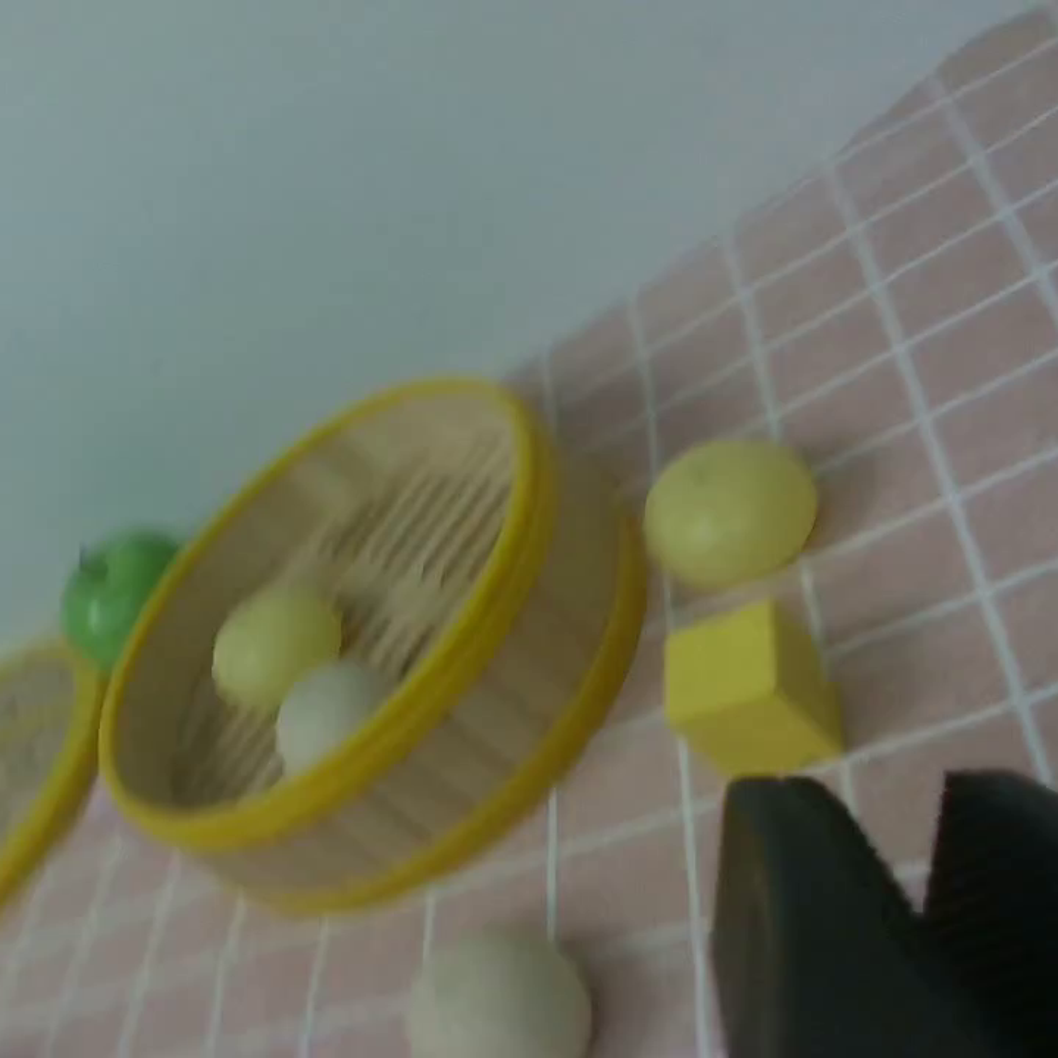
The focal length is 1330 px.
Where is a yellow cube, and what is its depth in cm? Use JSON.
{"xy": [751, 688], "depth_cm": 35.4}
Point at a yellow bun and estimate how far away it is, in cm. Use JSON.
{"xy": [729, 513], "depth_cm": 41.5}
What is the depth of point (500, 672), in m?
0.418
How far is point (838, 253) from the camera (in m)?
0.498
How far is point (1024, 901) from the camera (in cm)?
10.3
